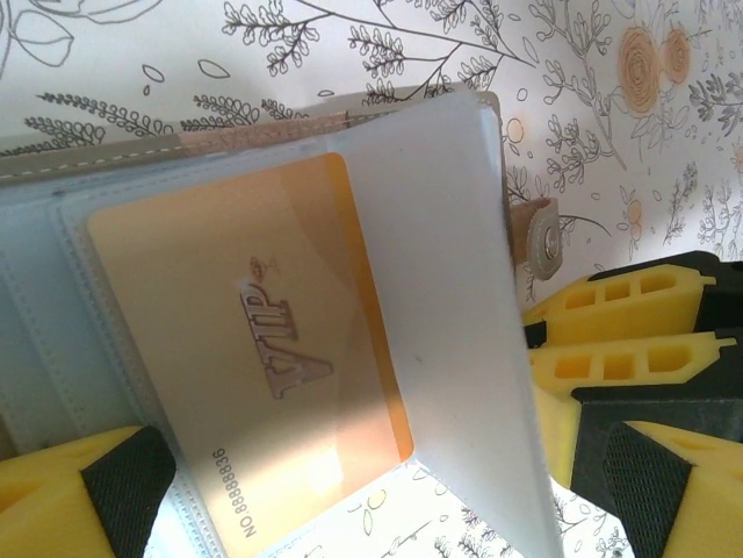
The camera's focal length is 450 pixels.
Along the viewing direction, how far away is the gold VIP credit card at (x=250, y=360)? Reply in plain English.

I'd say 103 millimetres.

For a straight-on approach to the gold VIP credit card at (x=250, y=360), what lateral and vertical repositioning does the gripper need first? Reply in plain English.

Roughly 30 millimetres to the left and 10 millimetres up.

